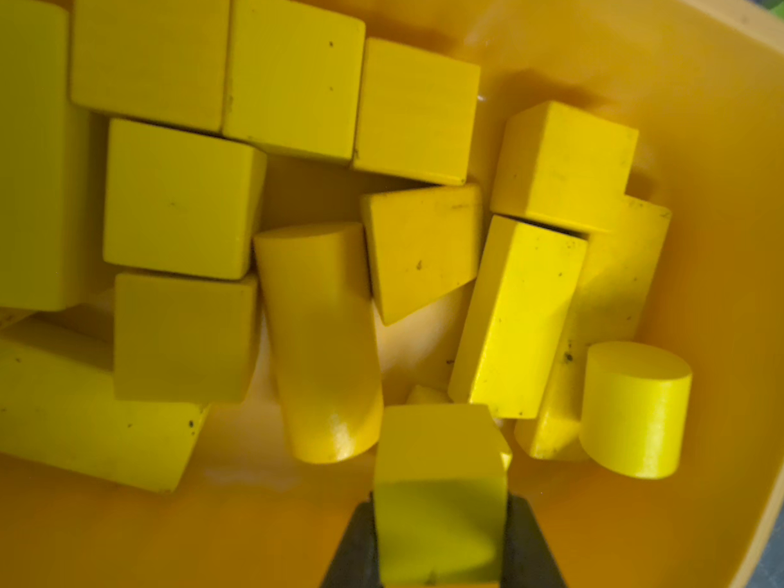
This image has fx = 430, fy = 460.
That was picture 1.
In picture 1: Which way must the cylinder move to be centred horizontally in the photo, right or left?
Left.

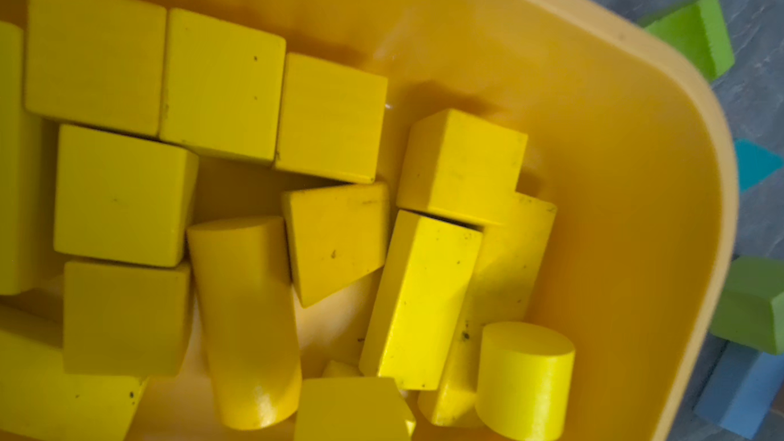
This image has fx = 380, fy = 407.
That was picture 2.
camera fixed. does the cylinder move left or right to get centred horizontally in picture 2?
Left.

